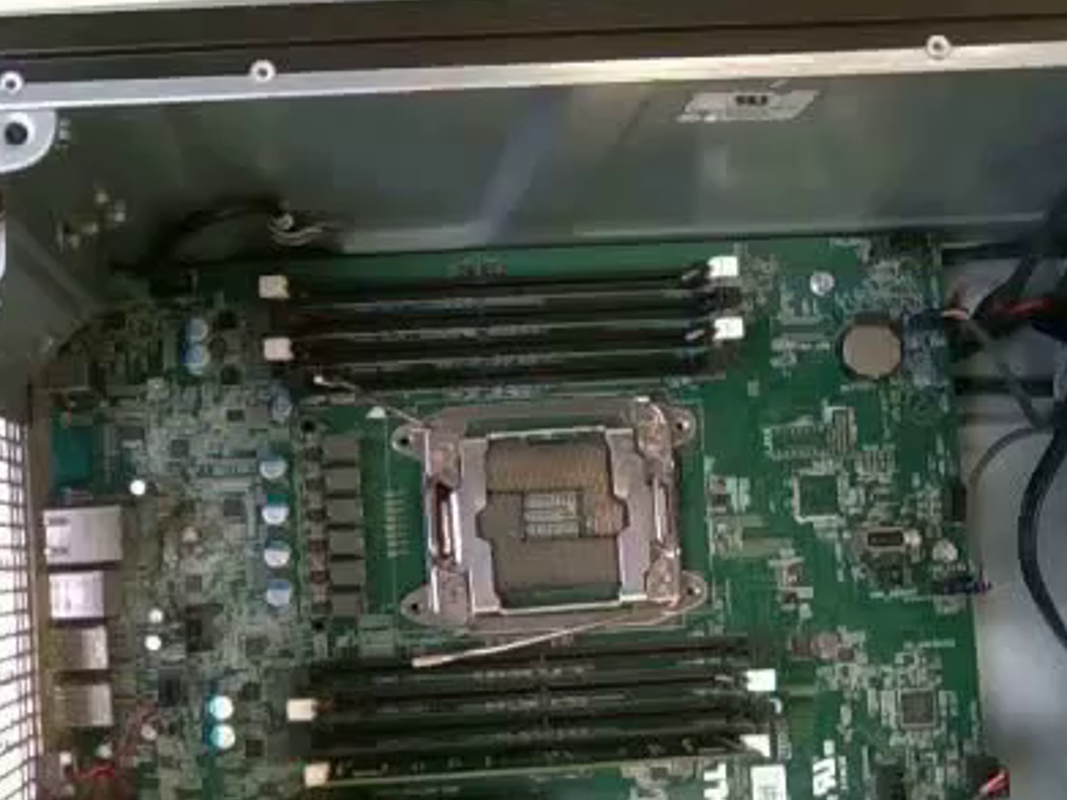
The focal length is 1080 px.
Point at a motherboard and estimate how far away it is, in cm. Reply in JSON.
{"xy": [596, 656], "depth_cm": 35.5}
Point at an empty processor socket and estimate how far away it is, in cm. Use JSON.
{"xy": [555, 506], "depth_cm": 35.7}
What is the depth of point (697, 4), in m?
0.217
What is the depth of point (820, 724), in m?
0.359
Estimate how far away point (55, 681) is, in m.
0.333
